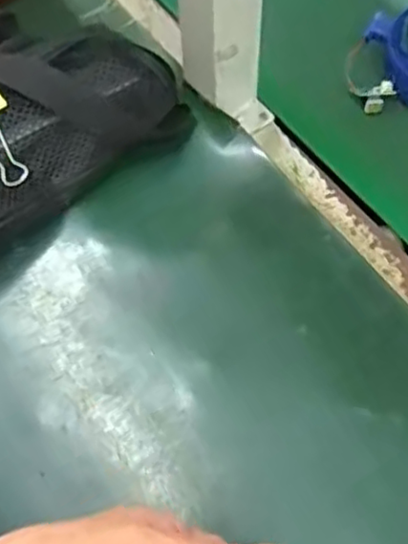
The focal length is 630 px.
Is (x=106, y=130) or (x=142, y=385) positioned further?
(x=106, y=130)

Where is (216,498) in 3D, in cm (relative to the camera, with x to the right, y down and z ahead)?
(0.7, 13.3, 35.5)

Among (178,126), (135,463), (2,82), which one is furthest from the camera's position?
(178,126)

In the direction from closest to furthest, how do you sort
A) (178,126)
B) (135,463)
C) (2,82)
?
(135,463), (2,82), (178,126)

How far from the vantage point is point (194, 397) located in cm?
38.3

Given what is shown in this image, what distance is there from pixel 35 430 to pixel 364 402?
7.86 inches

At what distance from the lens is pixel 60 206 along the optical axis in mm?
443

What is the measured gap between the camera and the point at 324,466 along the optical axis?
356mm

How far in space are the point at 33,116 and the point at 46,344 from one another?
5.59 inches

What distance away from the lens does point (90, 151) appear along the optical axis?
442 millimetres

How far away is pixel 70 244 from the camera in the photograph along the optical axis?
0.439 meters

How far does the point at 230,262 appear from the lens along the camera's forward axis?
0.420 metres

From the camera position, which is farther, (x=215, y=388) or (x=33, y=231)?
(x=33, y=231)

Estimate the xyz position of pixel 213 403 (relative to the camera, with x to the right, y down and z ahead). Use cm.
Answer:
(0.6, 8.1, 38.0)

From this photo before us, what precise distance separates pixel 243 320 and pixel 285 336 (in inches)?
1.13

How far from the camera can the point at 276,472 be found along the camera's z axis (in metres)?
0.358

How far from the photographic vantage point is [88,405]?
386mm

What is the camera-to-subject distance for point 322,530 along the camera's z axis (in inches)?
13.32

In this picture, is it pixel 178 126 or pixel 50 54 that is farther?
pixel 178 126

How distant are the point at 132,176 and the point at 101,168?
0.022 metres

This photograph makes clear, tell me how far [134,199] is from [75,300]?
84 mm

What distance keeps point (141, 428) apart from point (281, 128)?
23.9 cm

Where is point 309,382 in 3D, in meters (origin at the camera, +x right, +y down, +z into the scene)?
(0.065, 0.069, 0.379)
